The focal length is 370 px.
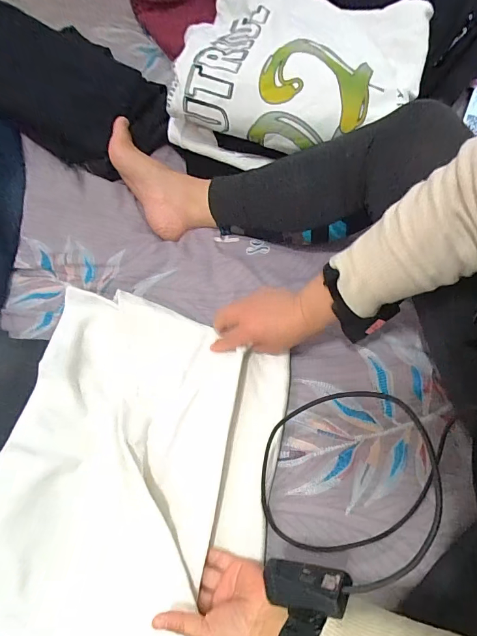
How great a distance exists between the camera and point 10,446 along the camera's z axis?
0.440 m

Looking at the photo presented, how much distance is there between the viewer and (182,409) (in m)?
0.474

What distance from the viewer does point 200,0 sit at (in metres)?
0.781

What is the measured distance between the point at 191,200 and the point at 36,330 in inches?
11.35

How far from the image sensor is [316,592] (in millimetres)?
268

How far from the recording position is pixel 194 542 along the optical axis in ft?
1.308

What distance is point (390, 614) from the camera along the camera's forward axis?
0.263 metres

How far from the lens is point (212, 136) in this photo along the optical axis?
0.598 meters

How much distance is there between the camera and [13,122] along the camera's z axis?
2.288 ft

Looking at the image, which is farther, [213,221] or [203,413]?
[213,221]

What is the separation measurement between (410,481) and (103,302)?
45.5cm

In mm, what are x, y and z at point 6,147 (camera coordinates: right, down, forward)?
(-372, -271, 688)

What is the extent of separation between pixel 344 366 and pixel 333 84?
1.168 feet

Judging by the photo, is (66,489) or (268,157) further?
(268,157)

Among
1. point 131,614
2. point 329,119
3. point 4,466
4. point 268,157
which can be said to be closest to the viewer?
point 131,614

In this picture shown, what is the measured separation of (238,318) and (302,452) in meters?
0.184

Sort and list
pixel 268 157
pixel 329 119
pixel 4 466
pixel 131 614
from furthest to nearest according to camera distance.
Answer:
pixel 268 157, pixel 329 119, pixel 4 466, pixel 131 614

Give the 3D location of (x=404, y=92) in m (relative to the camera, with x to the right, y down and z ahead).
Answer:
(0.224, -0.295, 0.508)

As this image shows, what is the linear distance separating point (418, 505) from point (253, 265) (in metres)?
0.385

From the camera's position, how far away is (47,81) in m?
0.656

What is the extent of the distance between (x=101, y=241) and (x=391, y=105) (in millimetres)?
451

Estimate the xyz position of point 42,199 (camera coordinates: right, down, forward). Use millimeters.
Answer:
(-309, -184, 664)
